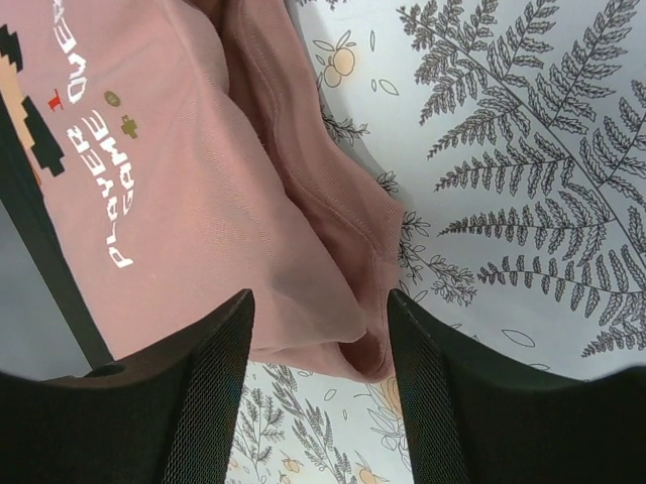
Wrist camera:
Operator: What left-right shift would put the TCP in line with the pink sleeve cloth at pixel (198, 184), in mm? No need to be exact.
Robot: left 50 millimeters
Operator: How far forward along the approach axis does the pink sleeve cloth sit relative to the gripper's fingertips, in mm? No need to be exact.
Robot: around 42 millimeters
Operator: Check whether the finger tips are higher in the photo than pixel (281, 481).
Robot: yes
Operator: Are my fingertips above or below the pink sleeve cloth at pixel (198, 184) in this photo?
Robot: below
